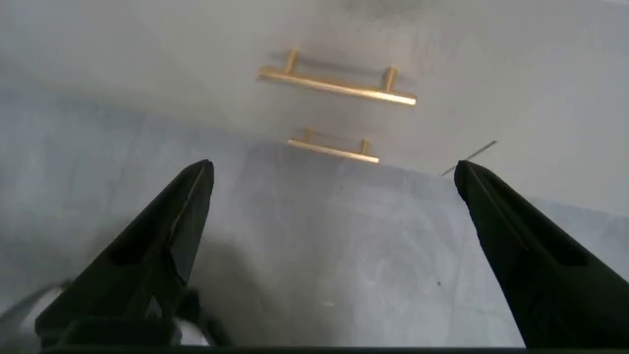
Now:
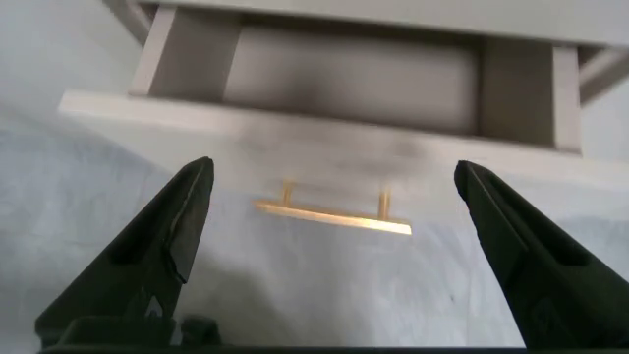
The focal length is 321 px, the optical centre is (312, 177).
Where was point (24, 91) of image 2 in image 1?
out of view
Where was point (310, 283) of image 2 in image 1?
[295, 259]
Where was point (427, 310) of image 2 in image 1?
[412, 293]
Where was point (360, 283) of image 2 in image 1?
[346, 262]
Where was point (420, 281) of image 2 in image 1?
[407, 264]
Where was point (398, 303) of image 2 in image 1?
[384, 284]
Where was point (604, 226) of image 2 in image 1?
[602, 220]
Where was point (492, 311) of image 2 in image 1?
[479, 298]
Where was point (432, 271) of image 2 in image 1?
[421, 255]
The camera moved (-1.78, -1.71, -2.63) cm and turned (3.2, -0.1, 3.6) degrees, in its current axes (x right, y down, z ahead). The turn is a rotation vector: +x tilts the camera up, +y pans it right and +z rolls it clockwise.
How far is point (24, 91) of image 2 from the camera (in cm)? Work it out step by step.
Match in image 1: out of view, so can't triangulate
Depth by eye ≈ 42.4 cm
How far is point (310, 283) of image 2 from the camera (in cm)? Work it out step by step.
Match in image 1: (295, 259)
Lens distortion: small
With the camera's turn undone = (295, 259) rotated by (-3.2, 0.1, -3.6) degrees = (301, 279)
Disparity in x = 301 − 310 = -9 px, too small to triangulate
Depth by eye ≈ 67.6 cm
